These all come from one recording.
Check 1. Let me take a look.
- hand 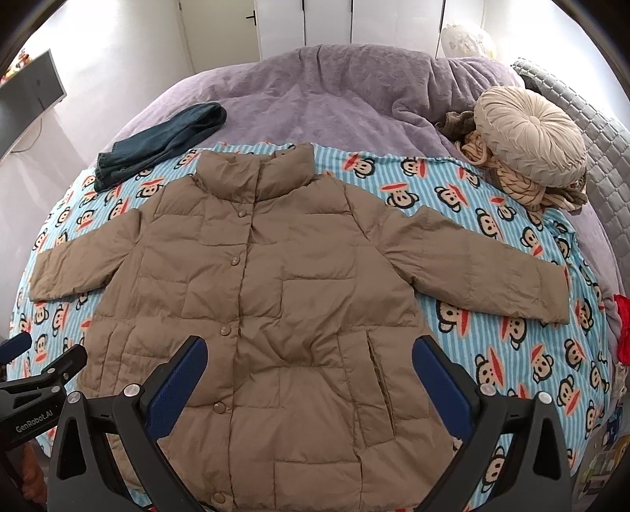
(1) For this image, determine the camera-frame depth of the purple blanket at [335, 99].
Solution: 27 in
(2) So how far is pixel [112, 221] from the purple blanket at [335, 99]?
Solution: 29 in
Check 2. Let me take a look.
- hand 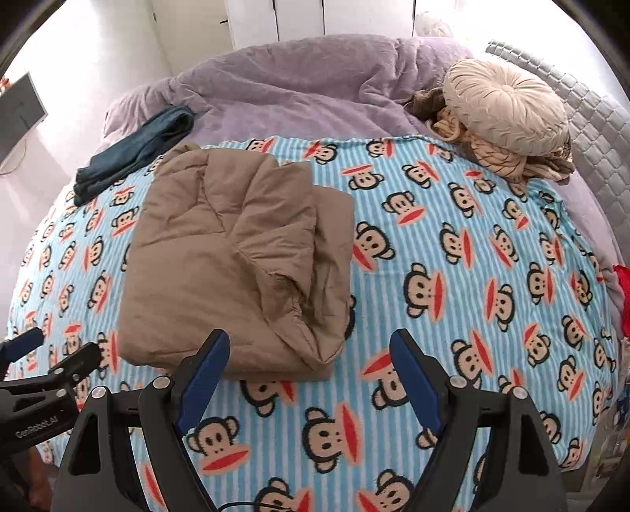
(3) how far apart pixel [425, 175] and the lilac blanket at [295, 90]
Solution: 22 in
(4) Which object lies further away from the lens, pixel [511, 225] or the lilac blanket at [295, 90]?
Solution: the lilac blanket at [295, 90]
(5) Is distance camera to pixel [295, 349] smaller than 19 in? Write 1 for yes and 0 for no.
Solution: 1
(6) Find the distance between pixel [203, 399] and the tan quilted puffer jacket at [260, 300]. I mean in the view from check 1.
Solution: 6 in
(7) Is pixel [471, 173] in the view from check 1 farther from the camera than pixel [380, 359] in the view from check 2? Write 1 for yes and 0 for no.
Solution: 1
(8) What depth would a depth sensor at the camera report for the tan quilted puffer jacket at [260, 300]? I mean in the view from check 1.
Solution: 12 in
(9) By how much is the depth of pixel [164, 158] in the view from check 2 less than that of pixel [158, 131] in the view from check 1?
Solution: 10 in
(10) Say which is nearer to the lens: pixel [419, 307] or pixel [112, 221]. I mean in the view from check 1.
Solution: pixel [419, 307]
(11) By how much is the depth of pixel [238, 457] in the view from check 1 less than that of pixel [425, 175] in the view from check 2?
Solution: 10 in
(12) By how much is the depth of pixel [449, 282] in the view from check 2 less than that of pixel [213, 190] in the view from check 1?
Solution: 3 in
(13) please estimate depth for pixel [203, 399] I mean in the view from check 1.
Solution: 9 in
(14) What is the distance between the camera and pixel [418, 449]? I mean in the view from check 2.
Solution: 8 in
